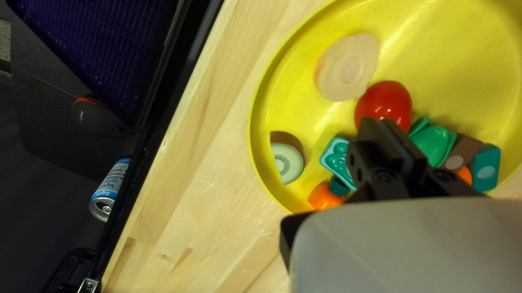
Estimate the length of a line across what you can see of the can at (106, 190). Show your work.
Real size ~ 11.3 cm
Edges: (96, 217), (118, 160)
Size in pixels = sqrt((118 - 96)**2 + (217 - 160)**2) = 61 px
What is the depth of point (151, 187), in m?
0.31
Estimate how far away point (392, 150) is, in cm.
12.0
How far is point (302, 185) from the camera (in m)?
0.30
